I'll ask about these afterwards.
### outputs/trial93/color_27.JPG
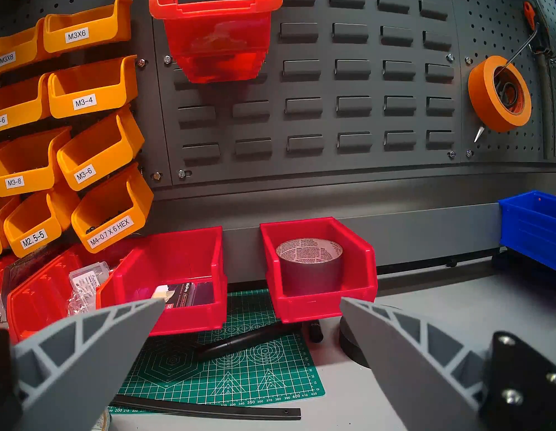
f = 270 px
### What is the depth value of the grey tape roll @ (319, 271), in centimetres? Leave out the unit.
30.0

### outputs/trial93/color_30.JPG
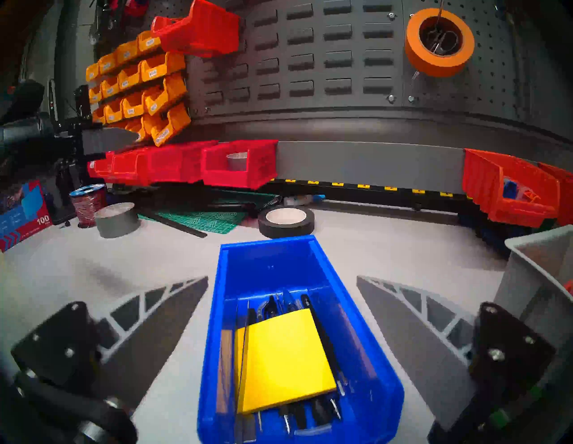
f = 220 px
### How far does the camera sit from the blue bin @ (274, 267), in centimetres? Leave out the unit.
24.8

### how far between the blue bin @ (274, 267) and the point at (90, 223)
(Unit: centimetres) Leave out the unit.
52.1

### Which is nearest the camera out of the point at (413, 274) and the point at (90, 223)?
point at (413, 274)

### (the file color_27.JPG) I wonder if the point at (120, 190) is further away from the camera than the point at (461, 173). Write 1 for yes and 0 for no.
0

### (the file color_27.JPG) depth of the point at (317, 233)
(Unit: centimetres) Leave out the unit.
37.8

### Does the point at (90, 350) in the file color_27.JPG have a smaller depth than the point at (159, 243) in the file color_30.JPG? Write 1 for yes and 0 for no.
1

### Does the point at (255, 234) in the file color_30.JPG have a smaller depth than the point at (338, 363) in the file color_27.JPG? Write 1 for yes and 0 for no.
0

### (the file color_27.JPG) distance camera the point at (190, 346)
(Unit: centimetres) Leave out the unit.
35.6

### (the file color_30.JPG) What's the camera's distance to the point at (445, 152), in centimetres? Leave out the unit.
34.5

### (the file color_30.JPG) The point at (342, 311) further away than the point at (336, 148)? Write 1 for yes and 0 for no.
0

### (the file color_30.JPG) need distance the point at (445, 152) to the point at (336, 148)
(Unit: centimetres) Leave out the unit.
19.7

